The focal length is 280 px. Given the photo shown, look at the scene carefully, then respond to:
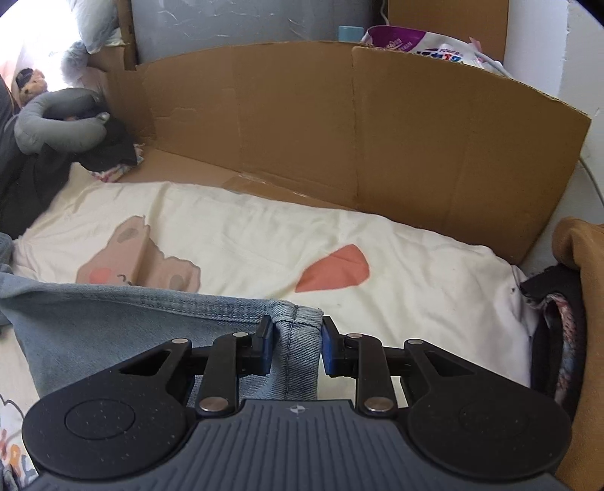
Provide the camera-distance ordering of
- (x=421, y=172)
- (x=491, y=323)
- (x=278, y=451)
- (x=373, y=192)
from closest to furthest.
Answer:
(x=278, y=451)
(x=491, y=323)
(x=421, y=172)
(x=373, y=192)

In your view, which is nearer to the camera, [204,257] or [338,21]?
[204,257]

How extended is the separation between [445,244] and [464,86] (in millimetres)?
159

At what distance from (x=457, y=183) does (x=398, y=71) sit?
0.13 meters

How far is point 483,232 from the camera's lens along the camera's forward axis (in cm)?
26.6

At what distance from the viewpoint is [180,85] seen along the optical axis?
417mm

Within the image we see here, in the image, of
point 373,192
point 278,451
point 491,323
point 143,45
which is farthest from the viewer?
point 143,45

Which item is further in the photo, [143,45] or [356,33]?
[143,45]

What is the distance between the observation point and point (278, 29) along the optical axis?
1.049 ft

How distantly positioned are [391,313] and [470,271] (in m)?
0.09

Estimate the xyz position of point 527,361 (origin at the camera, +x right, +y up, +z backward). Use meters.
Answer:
(0.194, -0.089, -0.171)

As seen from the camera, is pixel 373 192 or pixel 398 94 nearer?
pixel 398 94

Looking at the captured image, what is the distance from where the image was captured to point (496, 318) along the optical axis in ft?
0.68

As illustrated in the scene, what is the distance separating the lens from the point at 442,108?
207 mm

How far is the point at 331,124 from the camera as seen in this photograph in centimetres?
30.6

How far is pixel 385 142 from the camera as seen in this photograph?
0.27m

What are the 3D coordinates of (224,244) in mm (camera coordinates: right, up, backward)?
(-86, 15, -312)

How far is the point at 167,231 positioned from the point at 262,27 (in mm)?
336

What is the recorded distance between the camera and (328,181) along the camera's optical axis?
0.36 metres

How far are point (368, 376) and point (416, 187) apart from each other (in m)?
0.27

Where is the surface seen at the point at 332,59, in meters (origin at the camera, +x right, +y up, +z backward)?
(0.033, 0.211, -0.246)

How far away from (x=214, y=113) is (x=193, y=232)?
0.23 m

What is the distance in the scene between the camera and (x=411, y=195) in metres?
0.30
